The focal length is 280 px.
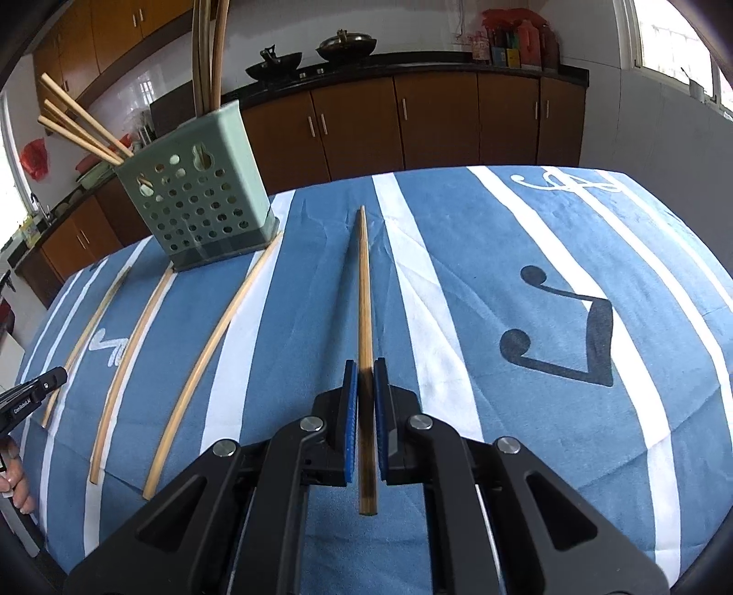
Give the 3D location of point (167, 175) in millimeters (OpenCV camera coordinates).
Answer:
(-178, -109, 190)

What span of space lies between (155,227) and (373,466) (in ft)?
0.96

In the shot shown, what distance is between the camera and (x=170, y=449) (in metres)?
0.13

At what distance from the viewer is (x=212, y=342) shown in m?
0.19

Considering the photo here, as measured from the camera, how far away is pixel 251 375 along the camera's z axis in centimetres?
16.7

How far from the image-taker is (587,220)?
234mm

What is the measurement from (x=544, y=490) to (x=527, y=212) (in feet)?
0.91

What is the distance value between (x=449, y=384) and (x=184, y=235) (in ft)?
0.90

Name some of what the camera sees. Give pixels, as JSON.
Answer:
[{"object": "cloth", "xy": [95, 369]}, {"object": "darker chopstick", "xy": [363, 284]}]

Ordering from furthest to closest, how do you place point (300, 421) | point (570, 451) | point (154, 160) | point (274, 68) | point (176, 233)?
1. point (274, 68)
2. point (176, 233)
3. point (154, 160)
4. point (570, 451)
5. point (300, 421)

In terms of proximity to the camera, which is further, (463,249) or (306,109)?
(306,109)

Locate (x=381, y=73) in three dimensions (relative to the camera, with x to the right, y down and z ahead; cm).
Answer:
(7.1, -100.3, 97.7)

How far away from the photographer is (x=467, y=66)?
941mm

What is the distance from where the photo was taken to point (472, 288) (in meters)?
0.19

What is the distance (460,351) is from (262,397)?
121 millimetres

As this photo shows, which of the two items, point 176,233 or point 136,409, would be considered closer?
point 136,409

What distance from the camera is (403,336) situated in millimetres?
172

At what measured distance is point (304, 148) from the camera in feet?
3.99
